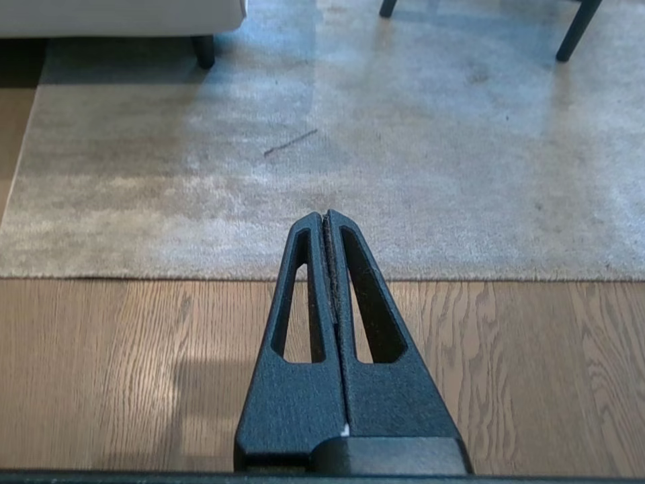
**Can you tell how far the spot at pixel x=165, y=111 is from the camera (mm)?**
821 millimetres

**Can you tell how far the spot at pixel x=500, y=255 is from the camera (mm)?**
757 millimetres

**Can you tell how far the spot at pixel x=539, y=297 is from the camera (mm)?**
738 millimetres

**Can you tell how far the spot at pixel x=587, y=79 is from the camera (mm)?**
908 millimetres

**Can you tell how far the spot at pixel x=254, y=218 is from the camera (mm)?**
752 millimetres

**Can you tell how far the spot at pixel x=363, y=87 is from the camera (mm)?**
870 millimetres

